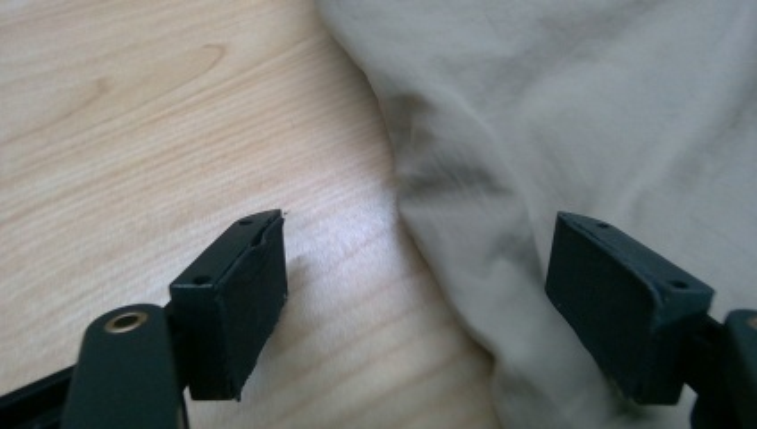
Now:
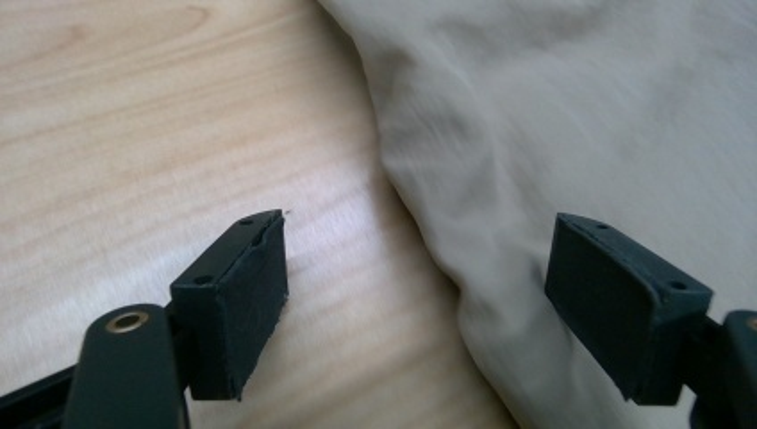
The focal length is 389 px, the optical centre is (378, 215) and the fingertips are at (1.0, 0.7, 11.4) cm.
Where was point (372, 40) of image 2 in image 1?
[387, 80]
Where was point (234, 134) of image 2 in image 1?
[250, 180]
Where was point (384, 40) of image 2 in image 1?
[401, 82]
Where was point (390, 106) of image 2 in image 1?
[408, 148]
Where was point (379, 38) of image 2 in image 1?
[395, 79]
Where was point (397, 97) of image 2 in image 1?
[416, 141]
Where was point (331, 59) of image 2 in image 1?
[348, 86]
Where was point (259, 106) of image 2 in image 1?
[275, 145]
